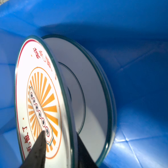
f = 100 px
- The white emblem plate at (31,87): more than 7 cm from the lens or not? Write 1 for yes and 0 for no.
- 1
- Please verify whether the lens is less than 7 cm from point (129,140). Write 1 for yes and 0 for no.
- 0
- which is deeper point (122,141) or point (49,21)
Reply in plain English.
- Point (122,141) is farther.
- Find the distance between point (17,79) and the camera. I need it in centimeters. Reply in plain English.
- It's 16.2 cm away.
- How far does point (25,22) lie from the point of view of this shot? I need it in centimeters. Reply in plain English.
- 10.6 cm, roughly.
